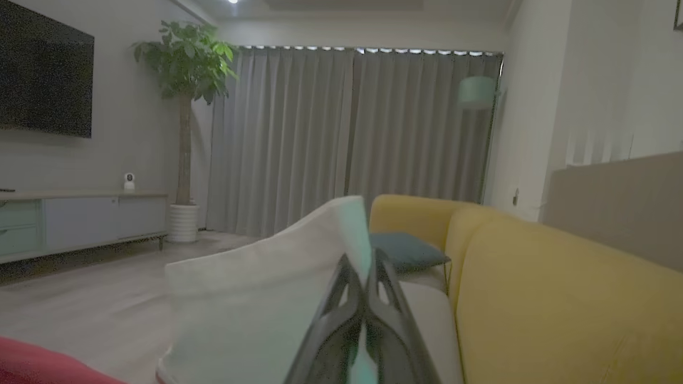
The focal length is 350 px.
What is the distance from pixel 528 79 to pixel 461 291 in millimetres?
1585

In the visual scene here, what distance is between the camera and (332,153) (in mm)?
3847

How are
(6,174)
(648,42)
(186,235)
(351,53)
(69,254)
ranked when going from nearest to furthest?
(648,42)
(6,174)
(69,254)
(186,235)
(351,53)

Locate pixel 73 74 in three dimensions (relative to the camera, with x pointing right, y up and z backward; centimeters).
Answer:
(-184.1, 80.2, -255.5)

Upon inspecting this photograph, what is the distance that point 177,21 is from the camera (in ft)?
11.80

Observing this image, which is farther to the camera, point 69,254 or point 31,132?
point 69,254

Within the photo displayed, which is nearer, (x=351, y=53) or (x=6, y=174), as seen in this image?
(x=6, y=174)

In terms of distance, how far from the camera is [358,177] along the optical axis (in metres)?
3.80

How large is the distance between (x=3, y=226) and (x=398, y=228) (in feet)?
8.02

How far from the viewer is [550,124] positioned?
1.59 m

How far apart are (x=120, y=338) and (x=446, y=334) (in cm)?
135.6

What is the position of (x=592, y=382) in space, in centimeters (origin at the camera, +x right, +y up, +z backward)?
(25.1, -18.9, -31.2)

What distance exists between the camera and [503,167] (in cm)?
258.8

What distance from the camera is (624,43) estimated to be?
146.0cm

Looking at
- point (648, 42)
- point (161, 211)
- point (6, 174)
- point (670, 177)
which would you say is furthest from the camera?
point (161, 211)

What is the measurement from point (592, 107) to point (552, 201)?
0.46 metres

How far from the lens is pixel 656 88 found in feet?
4.11

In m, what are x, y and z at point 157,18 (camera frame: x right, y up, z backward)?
(-1.629, 1.536, -3.354)

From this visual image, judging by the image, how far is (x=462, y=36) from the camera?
352.7cm

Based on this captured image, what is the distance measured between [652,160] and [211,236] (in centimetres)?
376.1

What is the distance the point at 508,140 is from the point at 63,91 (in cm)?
309.2

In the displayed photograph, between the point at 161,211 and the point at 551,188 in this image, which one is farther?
the point at 161,211

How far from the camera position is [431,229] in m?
2.67
